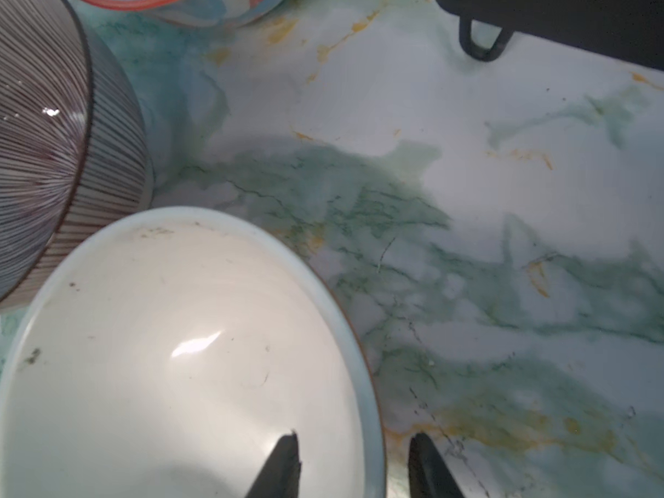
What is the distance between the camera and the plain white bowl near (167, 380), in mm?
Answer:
144
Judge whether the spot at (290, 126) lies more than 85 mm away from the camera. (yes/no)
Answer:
yes
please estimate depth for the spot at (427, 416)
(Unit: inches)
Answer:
5.1
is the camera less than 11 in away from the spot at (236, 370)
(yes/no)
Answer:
yes
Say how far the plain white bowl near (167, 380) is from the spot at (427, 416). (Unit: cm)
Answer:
9.9
